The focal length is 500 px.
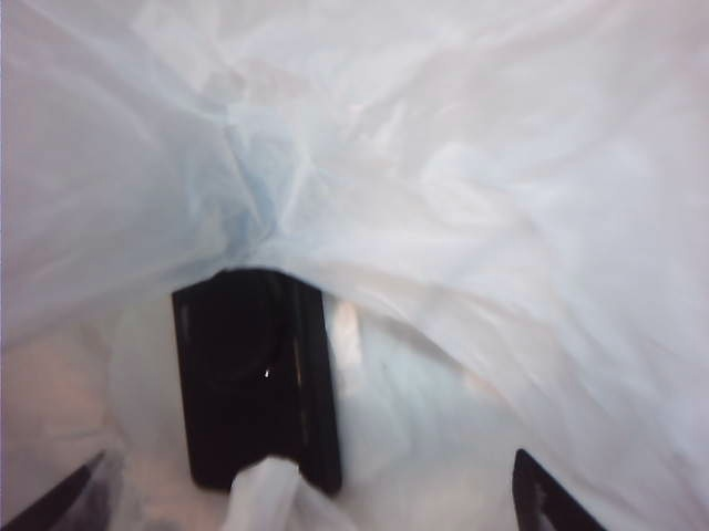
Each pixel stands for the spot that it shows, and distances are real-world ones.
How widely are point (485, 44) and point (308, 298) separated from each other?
4.17 inches

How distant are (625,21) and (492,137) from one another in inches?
1.79

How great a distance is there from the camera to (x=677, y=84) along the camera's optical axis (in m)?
0.132

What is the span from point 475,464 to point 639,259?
83mm

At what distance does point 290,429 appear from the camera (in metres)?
0.192

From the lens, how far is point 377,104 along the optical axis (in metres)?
0.178

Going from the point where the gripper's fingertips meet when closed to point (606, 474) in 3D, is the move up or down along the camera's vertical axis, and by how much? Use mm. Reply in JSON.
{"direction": "down", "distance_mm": 24}

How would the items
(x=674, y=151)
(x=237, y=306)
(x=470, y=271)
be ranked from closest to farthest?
(x=674, y=151), (x=470, y=271), (x=237, y=306)

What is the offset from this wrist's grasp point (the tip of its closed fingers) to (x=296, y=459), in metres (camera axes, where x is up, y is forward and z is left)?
(-0.037, 0.095, 0.015)

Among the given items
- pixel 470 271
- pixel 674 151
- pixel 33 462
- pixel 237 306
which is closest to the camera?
pixel 674 151

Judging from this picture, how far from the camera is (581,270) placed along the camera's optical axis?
0.483 feet

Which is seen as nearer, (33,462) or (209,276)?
(209,276)

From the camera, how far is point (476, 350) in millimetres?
165

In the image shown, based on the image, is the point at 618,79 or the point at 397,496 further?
the point at 397,496

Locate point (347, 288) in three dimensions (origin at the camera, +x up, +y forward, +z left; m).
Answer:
(-0.009, 0.189, 0.005)

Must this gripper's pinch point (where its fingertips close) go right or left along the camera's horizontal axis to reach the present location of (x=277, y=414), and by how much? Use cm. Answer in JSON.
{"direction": "left", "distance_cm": 2.3}

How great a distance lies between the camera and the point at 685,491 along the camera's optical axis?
0.137 metres

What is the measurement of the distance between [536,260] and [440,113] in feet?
0.188

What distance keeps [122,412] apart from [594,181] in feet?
0.811

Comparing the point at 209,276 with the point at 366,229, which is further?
the point at 209,276

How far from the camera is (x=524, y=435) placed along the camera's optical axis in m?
0.158

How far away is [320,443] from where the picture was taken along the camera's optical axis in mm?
187

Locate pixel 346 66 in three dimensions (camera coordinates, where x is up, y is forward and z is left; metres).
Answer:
(0.070, 0.178, 0.005)

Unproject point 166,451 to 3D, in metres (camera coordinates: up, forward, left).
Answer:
(-0.092, 0.247, 0.095)

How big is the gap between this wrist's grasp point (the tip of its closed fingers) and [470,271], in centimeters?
8.9

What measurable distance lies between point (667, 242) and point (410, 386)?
0.092 metres

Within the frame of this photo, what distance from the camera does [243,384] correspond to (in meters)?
0.201
